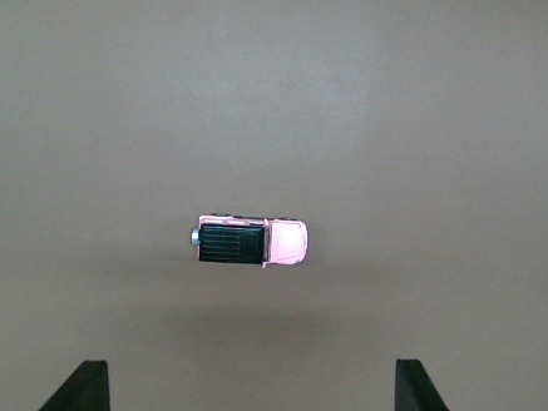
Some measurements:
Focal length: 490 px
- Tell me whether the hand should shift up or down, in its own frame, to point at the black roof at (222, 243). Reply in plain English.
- In the end effector's frame, pointing straight at the black roof at (222, 243) requires the gripper to move down.
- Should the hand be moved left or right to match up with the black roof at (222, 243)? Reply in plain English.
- To center on the black roof at (222, 243), the arm must translate left.
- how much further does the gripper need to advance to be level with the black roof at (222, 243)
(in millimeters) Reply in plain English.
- Only counting the approach direction, the black roof at (222, 243) is forward of the fingertip plane by 379 mm.
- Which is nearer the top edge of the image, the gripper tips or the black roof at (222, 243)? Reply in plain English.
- The black roof at (222, 243) is nearer the top of the image than the gripper tips.
